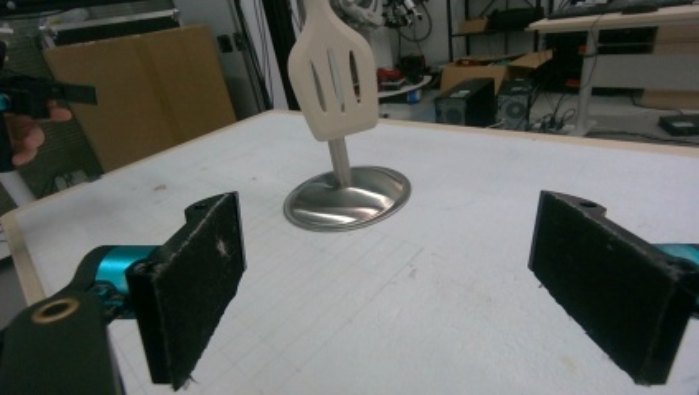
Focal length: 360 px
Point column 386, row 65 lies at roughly 345.5cm from the camera.
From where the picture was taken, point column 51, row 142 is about 218.9cm away.
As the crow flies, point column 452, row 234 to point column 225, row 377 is 21.1cm.
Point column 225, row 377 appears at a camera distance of 23.0cm.
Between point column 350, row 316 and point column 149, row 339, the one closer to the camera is point column 149, row 339.
